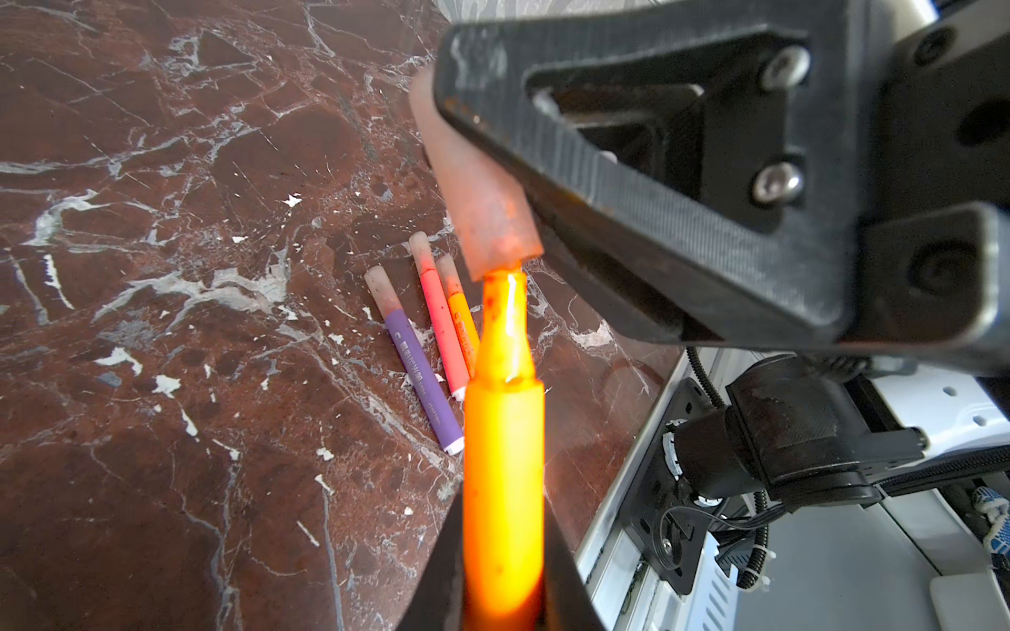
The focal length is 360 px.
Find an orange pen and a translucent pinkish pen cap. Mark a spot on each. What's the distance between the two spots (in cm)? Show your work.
Orange pen: at (489, 544), depth ≈ 6.0 cm
Translucent pinkish pen cap: at (376, 281), depth ≈ 25.3 cm
Offset in the image plane ≈ 10.5 cm
Depth offset = 25.3 − 6.0 = 19.3 cm
Distance = √(offset in the image plane² + depth offset²) = √(10.5² + 19.3²) = 22.0 cm
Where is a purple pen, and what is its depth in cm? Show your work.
Pixel: (405, 340)
Opposite edges: (371, 269), (458, 452)
Apparent size = √((458 − 371)² + (452 − 269)²) = 203 px
Physical size ≈ 13.4 cm
Distance = focal length × physical size / apparent size = 360 × 13.4 / 203 = 23.8 cm
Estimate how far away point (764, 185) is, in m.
0.065
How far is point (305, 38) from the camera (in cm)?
36.9
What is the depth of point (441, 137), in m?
0.063
